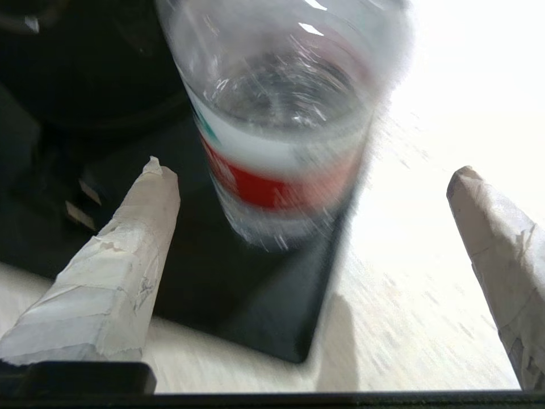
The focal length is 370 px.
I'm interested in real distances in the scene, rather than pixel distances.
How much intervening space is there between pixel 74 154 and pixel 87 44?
0.222 feet

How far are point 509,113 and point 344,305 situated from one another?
0.162 m

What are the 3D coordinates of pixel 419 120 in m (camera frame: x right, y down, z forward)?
(0.092, -0.052, 0.222)

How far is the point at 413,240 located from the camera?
195 mm

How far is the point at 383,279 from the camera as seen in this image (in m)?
0.188

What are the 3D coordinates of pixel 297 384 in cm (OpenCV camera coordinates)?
(1.3, 8.6, 17.3)

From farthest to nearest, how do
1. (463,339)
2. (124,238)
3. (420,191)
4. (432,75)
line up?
(432,75), (420,191), (463,339), (124,238)

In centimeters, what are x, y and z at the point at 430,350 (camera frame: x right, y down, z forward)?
(7.8, 7.2, 17.6)

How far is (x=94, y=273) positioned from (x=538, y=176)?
23.7 cm

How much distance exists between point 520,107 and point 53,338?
0.880 ft

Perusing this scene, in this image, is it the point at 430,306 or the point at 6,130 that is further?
the point at 6,130

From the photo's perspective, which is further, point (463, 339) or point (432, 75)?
point (432, 75)

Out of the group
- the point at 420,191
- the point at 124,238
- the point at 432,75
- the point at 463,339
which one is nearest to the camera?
the point at 124,238

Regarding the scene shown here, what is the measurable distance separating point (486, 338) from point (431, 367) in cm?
3.3

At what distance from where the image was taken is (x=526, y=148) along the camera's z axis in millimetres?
214

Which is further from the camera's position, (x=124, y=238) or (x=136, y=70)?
(x=136, y=70)

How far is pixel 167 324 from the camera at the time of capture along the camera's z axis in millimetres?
180

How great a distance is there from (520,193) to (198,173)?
7.29 inches

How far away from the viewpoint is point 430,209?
0.661 feet

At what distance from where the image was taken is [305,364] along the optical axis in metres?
0.175

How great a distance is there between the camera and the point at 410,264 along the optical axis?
191 mm

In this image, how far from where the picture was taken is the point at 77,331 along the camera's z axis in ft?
0.221

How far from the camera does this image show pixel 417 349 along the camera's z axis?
0.578 feet
